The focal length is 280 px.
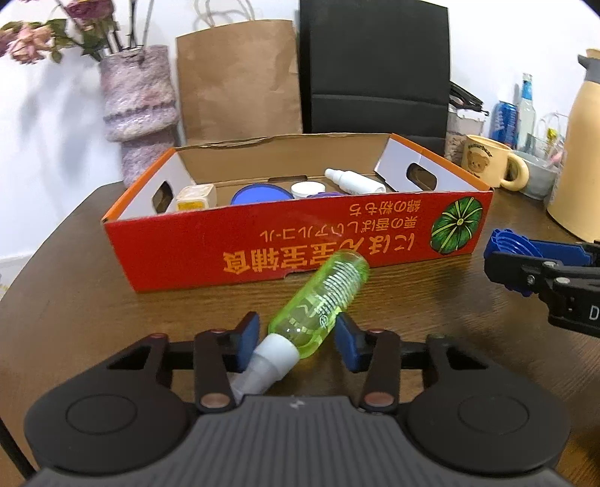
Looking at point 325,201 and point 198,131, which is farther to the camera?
point 198,131

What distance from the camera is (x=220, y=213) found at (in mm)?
178

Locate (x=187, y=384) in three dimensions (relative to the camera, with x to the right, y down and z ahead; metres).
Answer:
(-0.066, 0.081, 0.144)

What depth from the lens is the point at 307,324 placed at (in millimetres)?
139

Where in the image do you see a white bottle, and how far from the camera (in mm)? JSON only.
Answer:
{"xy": [354, 182], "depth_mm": 335}

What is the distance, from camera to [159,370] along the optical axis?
0.235 feet

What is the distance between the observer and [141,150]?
0.380m

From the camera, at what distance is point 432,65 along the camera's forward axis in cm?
35.9

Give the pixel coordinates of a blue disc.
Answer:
(260,194)

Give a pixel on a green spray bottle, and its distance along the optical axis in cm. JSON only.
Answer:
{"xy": [323, 299], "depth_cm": 15.2}

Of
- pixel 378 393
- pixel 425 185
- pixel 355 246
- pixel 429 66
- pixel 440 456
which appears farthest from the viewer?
pixel 429 66

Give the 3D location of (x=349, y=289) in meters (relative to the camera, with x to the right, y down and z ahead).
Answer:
(0.030, 0.024, 0.164)

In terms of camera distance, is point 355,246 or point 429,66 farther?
point 429,66

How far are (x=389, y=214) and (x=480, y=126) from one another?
440 millimetres

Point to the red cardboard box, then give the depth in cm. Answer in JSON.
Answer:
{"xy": [300, 239], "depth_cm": 20.1}

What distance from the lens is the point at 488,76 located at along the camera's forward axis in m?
0.468

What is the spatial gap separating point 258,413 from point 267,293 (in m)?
0.156

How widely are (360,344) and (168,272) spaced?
0.161 metres

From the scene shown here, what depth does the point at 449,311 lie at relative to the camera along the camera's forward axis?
186mm

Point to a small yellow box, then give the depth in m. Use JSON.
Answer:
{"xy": [195, 197], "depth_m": 0.287}

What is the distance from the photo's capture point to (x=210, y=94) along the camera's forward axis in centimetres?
39.7

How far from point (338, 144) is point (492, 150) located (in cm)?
27.8
